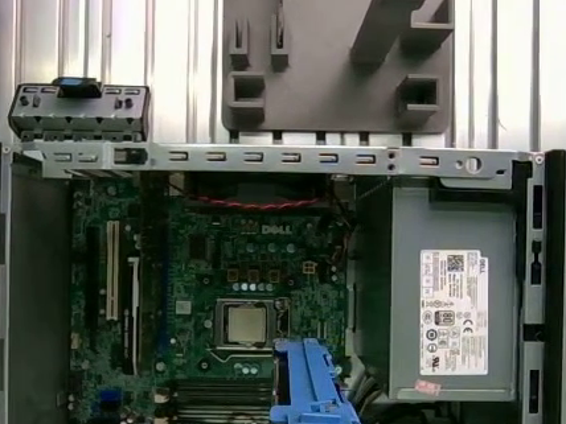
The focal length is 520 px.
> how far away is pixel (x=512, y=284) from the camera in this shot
Looks like 0.320 m.
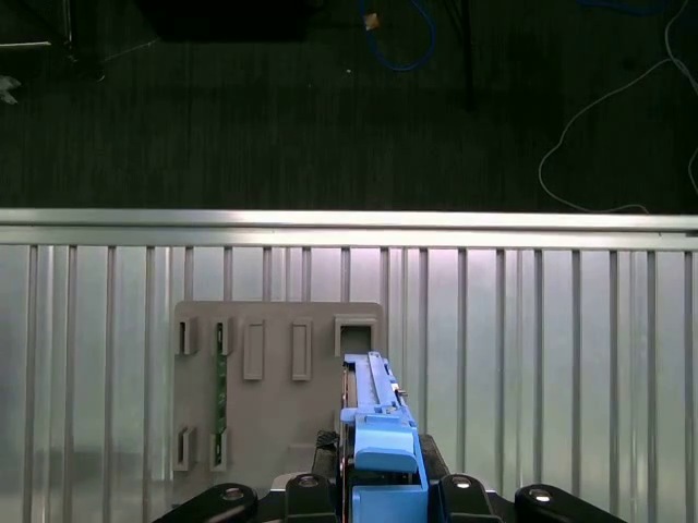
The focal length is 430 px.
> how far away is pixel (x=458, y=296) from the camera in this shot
Looks like 0.443 m.
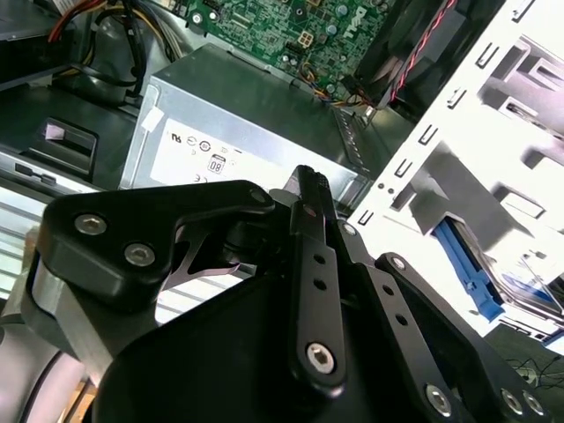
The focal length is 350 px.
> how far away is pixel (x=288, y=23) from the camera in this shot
Looks like 0.294 m.
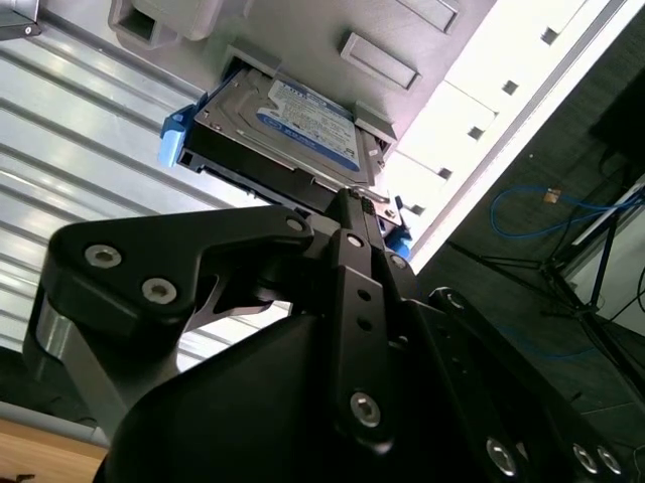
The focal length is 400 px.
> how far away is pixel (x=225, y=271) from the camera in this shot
Looks like 0.100 m.
